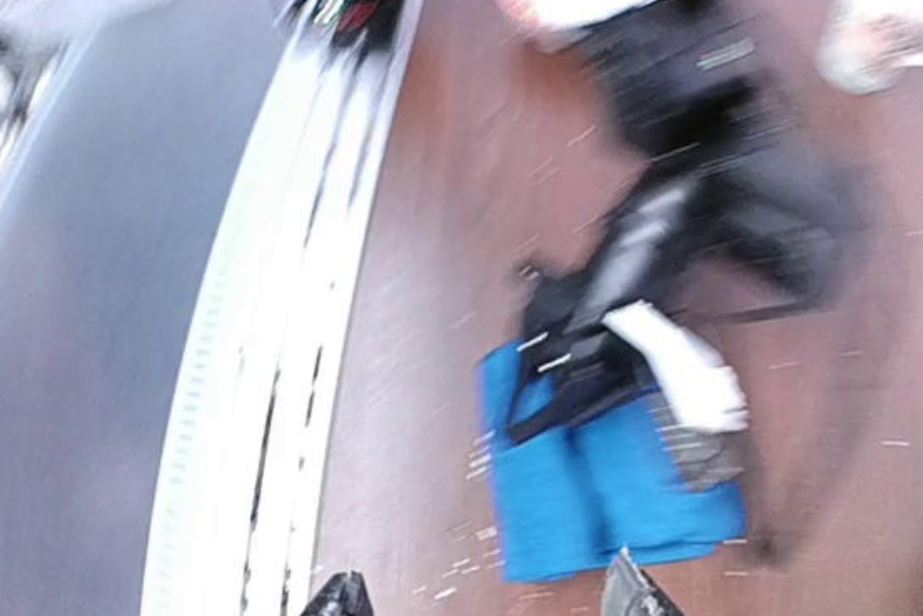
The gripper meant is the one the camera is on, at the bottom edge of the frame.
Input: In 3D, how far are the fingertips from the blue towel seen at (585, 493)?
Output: 9.5 inches
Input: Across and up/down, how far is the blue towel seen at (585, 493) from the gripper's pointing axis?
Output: right 2.3 inches, then down 5.8 inches
